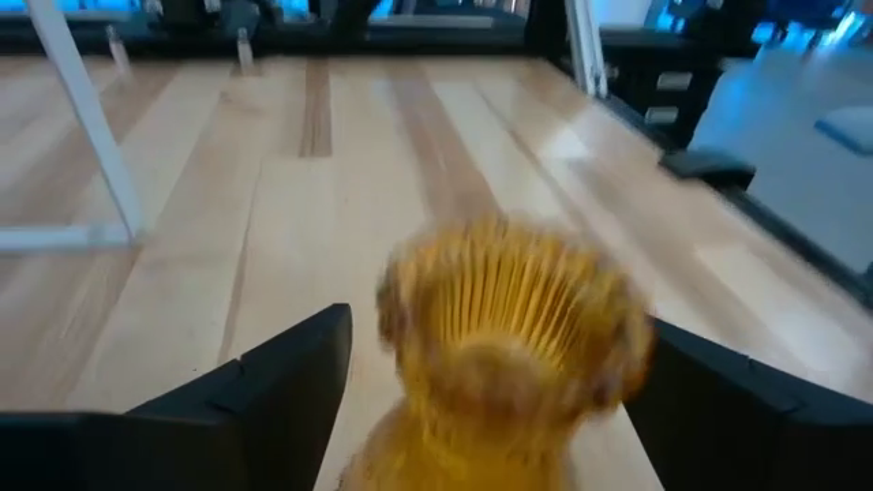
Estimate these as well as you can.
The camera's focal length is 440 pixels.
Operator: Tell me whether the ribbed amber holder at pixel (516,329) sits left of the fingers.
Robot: no
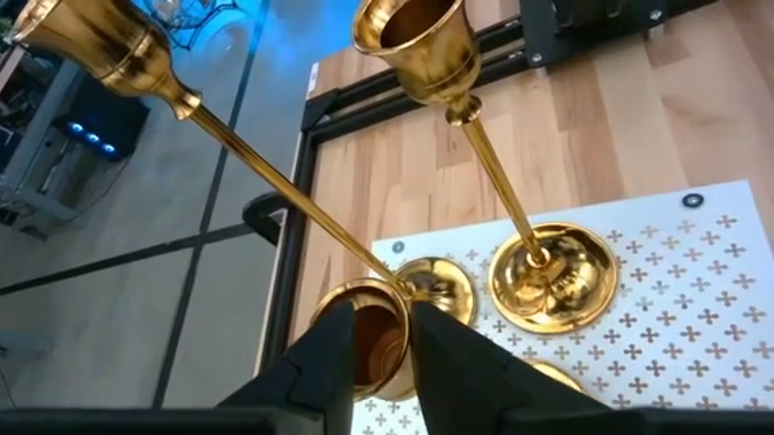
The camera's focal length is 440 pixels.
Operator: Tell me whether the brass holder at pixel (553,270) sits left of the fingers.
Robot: no
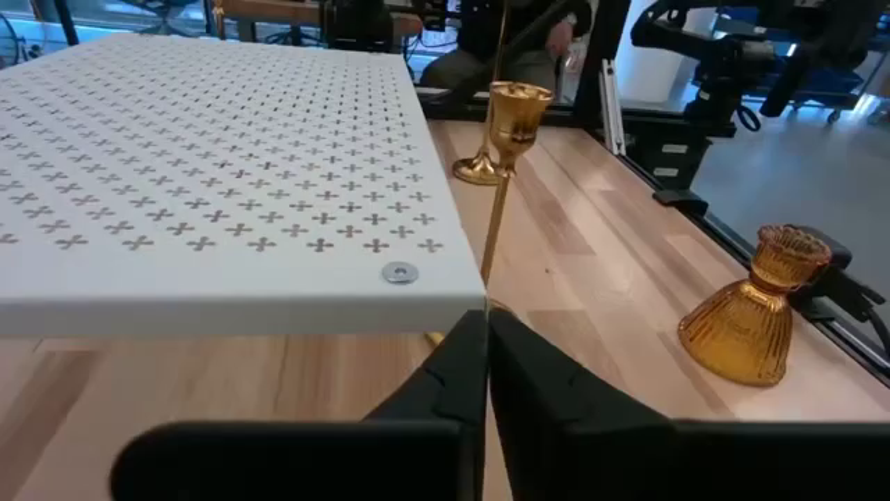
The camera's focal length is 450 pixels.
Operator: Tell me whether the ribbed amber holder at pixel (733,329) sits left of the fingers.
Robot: no
